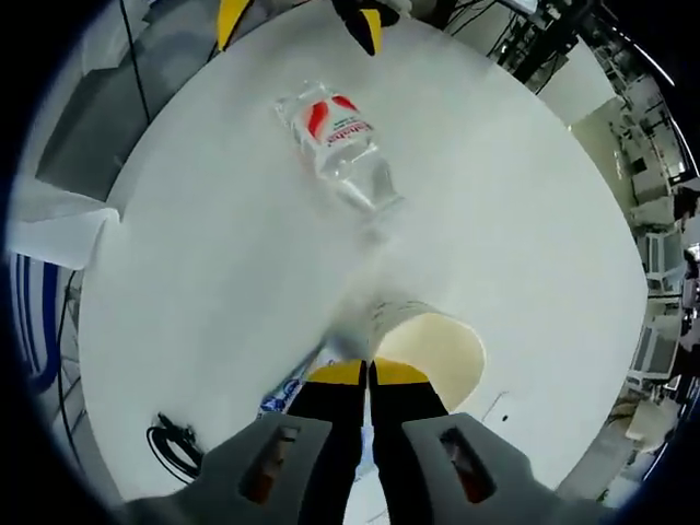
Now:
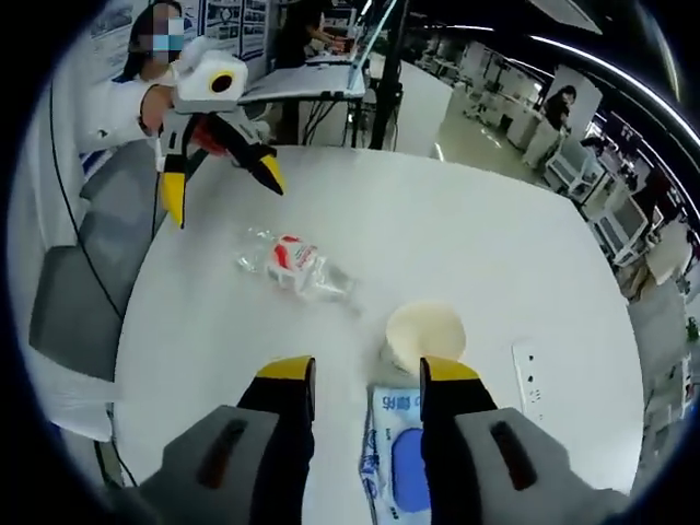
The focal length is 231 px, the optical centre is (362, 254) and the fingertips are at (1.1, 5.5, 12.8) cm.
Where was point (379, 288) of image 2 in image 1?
[417, 227]
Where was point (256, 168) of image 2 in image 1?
[351, 18]
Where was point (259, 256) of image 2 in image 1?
[294, 106]
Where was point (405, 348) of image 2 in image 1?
[392, 344]
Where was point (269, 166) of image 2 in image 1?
[369, 21]
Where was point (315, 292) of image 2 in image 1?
[337, 184]
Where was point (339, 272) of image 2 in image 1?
[386, 178]
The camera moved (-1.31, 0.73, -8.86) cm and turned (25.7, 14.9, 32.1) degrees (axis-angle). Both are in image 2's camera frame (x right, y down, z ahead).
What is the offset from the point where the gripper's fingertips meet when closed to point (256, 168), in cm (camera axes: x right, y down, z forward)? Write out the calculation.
Match in image 1: (351, 18)
Lens distortion: too large to triangulate
Depth ≈ 23.7 cm
Right of the camera ≈ -12.5 cm
Down from the camera ≈ -10.0 cm
Offset = (right, down, depth) − fingertips = (-12.5, -10.0, 23.7) − (1.1, 5.5, 12.8) = (-13.6, -15.5, 10.9) cm
Is that point where the fingertips would close? no
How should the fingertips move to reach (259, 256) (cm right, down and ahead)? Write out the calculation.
Match in image 1: (294, 106)
Lens distortion: too large to triangulate
Depth ≈ 24.4 cm
Right of the camera ≈ -11.7 cm
Down from the camera ≈ 0.3 cm
Offset = (right, down, depth) − fingertips = (-11.7, 0.3, 24.4) − (1.1, 5.5, 12.8) = (-12.8, -5.2, 11.6) cm
Is that point where the fingertips would close? no
